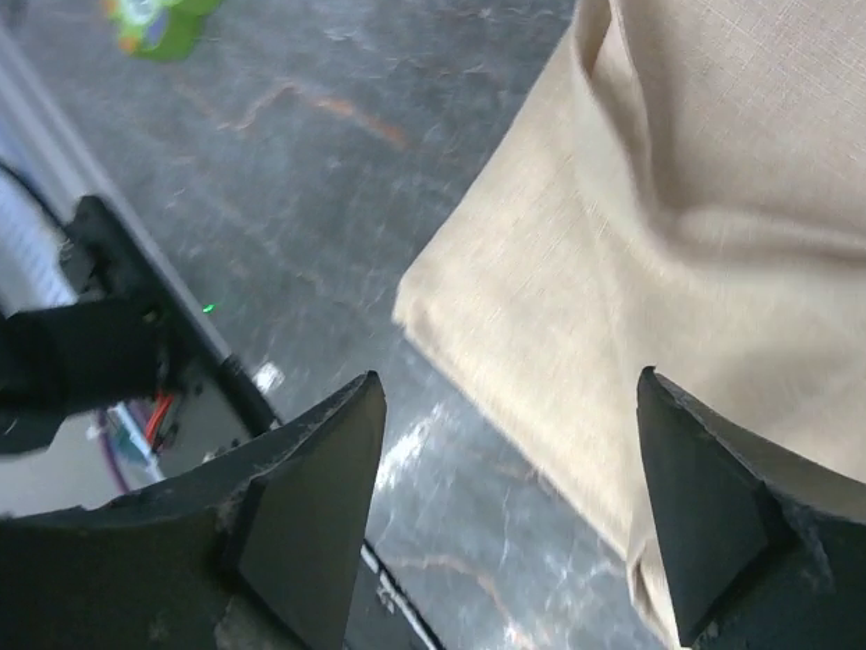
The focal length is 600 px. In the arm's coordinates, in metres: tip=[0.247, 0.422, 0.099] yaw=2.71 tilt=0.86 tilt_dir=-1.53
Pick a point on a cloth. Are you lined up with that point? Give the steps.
Cloth: pixel (783, 210)
Going straight down, the gripper lands at: (619, 332)
Error right in the image ≈ 0.055 m
Error up in the image ≈ 0.044 m
Image right, in the arm's axes = (cos(yaw), sin(yaw)) = (cos(2.71), sin(2.71)) = (-0.908, 0.418)
Image up, in the arm's axes = (-sin(yaw), cos(yaw)) = (-0.418, -0.908)
Move = error right × image right + error up × image up = 0.055 × (-0.908, 0.418) + 0.044 × (-0.418, -0.908) = (-0.068, -0.017) m
Goal = tip + move = (0.247, 0.422) + (-0.068, -0.017) = (0.179, 0.405) m
Length of the move = √((-0.068)² + (-0.017)²) = 0.070 m
Lined up (within 0.02 m)? 0.070 ≥ 0.02, so no
